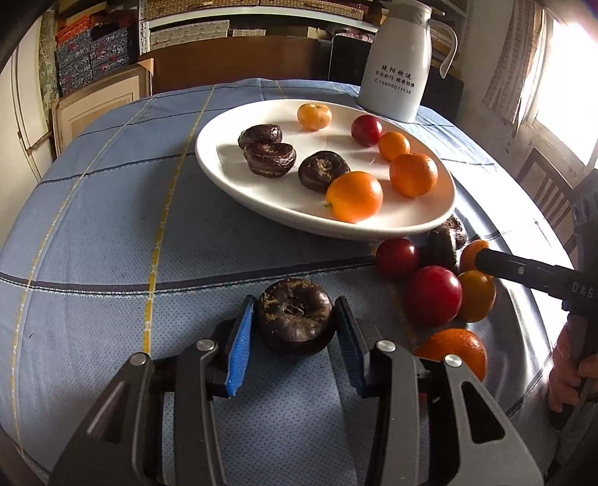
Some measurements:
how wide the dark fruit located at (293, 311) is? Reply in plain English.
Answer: Close to 36 mm.
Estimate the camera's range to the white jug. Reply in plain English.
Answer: The depth is 324 mm.
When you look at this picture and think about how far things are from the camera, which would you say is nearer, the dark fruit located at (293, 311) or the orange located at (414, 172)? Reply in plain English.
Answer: The dark fruit is in front.
